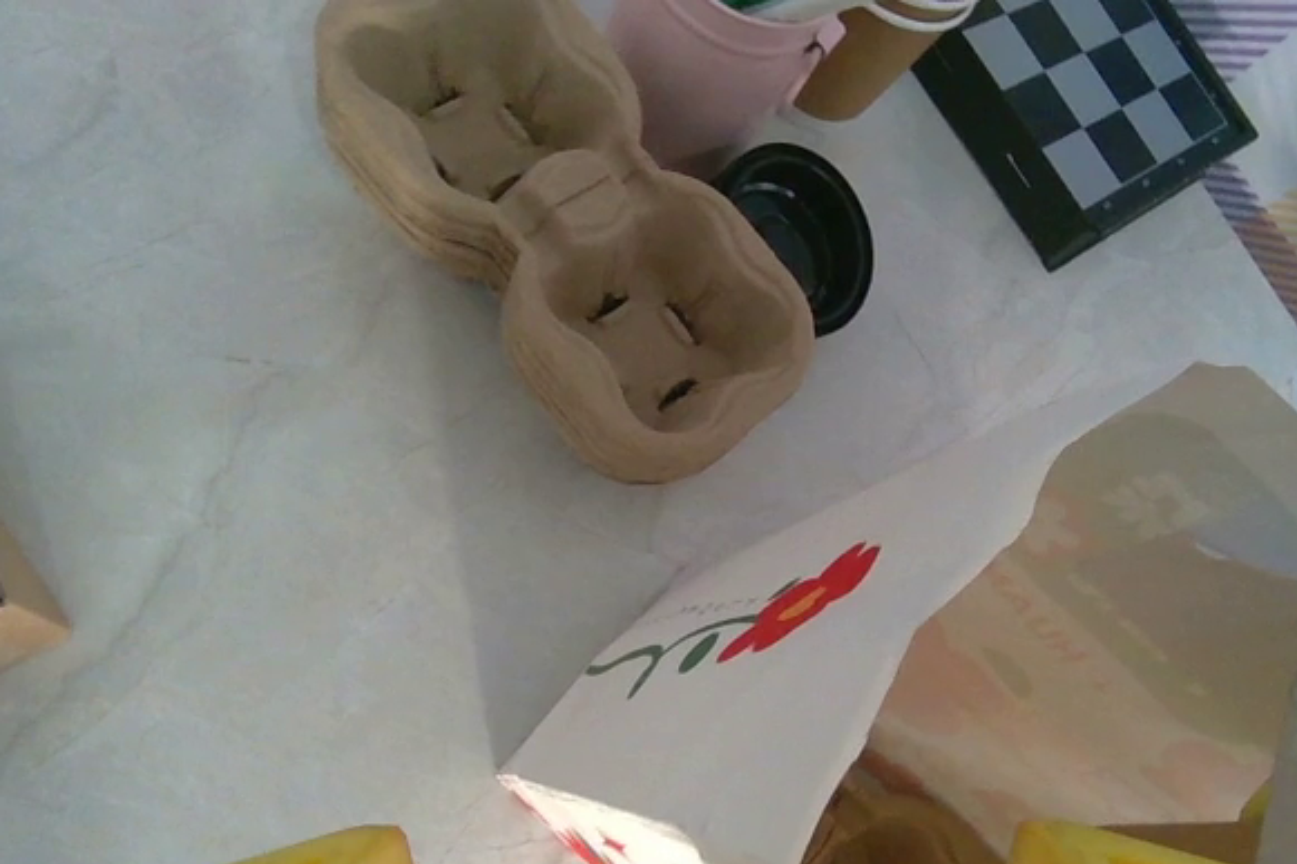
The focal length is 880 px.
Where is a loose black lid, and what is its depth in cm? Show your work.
Location: (804, 222)
Edge pixels: (755, 147), (862, 301)
Span in the image = √((862 − 755)² + (301 − 147)²) = 188 px
True span ≈ 8.6 cm
Depth = focal length × true span ÷ span in the image = 880 × 8.6 ÷ 188 = 40.3 cm
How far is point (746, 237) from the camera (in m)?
0.348
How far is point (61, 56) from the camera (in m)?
0.353
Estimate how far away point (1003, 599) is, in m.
0.240
